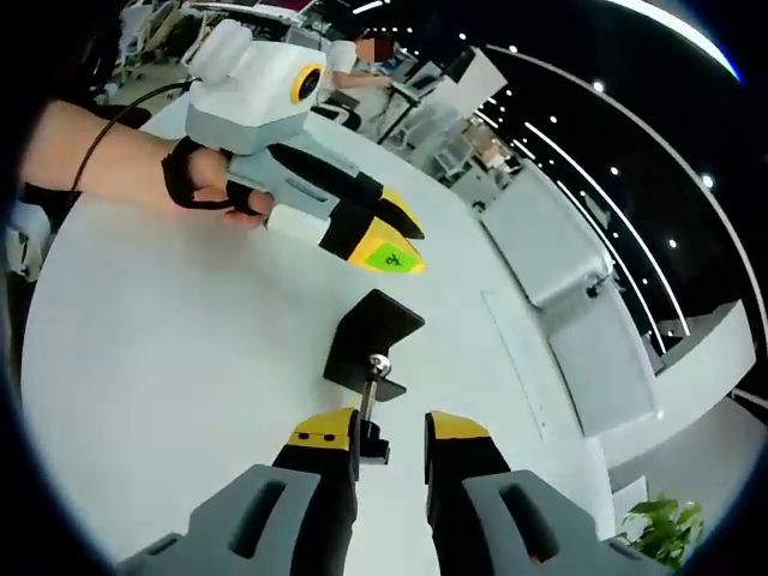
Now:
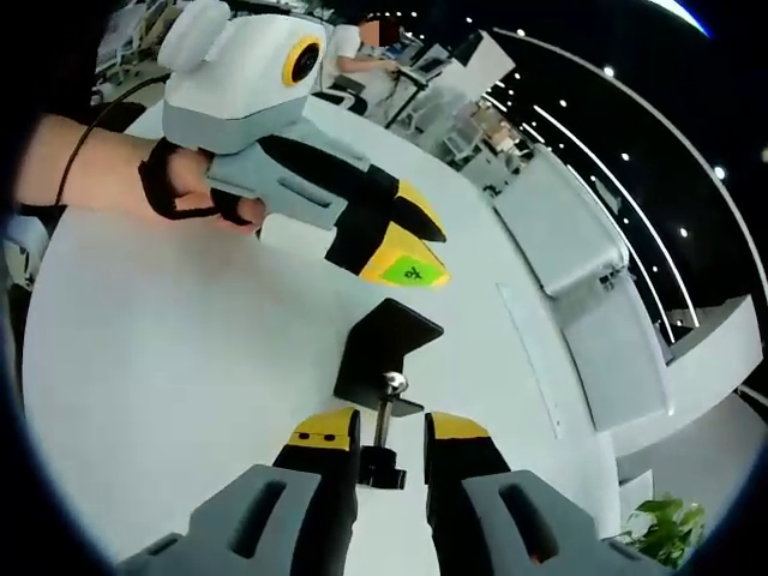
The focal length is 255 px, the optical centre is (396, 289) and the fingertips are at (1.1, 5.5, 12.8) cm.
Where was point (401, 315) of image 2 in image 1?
[386, 305]
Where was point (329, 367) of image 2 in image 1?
[319, 353]
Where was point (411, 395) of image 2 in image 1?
[395, 378]
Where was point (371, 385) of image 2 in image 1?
[357, 367]
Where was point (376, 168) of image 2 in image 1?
[364, 175]
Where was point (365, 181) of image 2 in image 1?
[355, 185]
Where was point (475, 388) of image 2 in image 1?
[460, 384]
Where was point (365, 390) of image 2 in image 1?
[352, 372]
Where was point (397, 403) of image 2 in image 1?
[382, 384]
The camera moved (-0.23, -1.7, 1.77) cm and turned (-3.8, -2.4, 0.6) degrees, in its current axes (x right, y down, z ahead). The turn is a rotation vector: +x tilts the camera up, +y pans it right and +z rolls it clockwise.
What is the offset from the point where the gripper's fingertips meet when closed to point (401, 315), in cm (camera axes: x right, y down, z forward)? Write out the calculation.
Match in image 1: (386, 305)
Lens distortion: small
Without the rotation = (386, 305) rotated by (3.8, 2.4, -0.6) degrees = (397, 288)
Disparity in y = 288 − 315 = -27 px
Pixels from centre = 288 − 289 = -1 px
Depth = (focal length × move down − pixels from centre × move ahead) / disparity = (255 × (-1.7) − (-1) × 1.77) / (-27) = (-433.5 − (-1.77)) / (-27) = -431.73 / (-27) = 16.0 cm
Right of the camera = (x − centre x) × depth / focal length = (401 − 396) × 16.0 / 255 = 0.3 cm
Down from the camera = (y − centre y) × depth / focal length = (315 − 289) × 16.0 / 255 = 1.6 cm
Offset = (right, down, depth) − fingertips = (0.3, 1.6, 16.0) − (1.1, 5.5, 12.8) = (-0.8, -3.9, 3.2) cm
Would the fingertips close on that exact spot? no
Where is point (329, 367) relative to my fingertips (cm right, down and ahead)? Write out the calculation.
Match in image 1: (319, 353)
Lens distortion: small
Without the rotation = (319, 353) rotated by (3.8, 2.4, -0.6) degrees = (332, 335)
Disparity in y = 335 − 367 = -32 px
Pixels from centre = 335 − 289 = 46 px
Depth = (focal length × move down − pixels from centre × move ahead) / disparity = (255 × (-1.7) − 46 × 1.77) / (-32) = (-433.5 − 81.42) / (-32) = -514.92 / (-32) = 16.1 cm
Right of the camera ≈ -4.5 cm
Down from the camera ≈ 5.3 cm
Offset = (right, down, depth) − fingertips = (-4.5, 5.3, 16.1) − (1.1, 5.5, 12.8) = (-5.6, -0.2, 3.3) cm
Would the fingertips close on that exact spot? no
